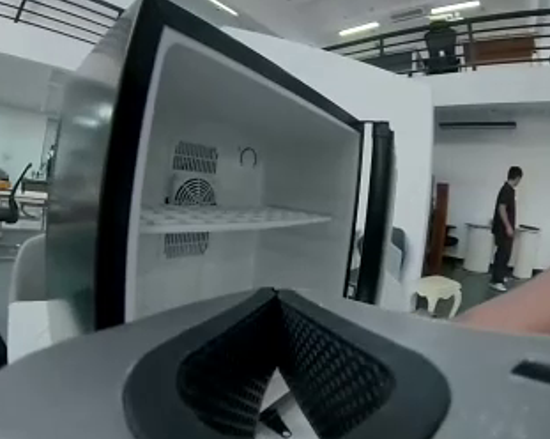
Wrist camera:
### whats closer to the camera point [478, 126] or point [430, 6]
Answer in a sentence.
Looking at point [478, 126] and point [430, 6], the camera sits closer to point [478, 126].

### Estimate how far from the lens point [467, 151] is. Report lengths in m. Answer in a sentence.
The distance from the camera to point [467, 151] is 3.46 metres.

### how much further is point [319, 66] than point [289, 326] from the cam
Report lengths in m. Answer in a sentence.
Relative to the camera, point [319, 66] is deeper than point [289, 326] by 2.39 metres.

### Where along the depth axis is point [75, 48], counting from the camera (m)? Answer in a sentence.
From the viewpoint of this photo, point [75, 48] is 2.57 metres away.

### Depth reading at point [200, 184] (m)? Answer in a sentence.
Point [200, 184] has a depth from the camera of 0.44 metres.

